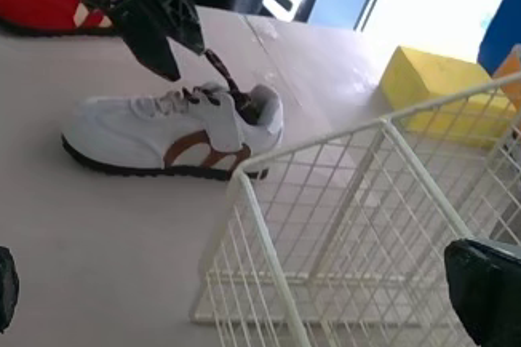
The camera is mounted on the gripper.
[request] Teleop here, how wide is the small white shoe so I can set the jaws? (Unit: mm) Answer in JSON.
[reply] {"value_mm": 59}
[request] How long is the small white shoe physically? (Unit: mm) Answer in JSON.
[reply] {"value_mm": 158}
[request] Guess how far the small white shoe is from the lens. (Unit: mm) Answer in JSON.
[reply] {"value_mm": 429}
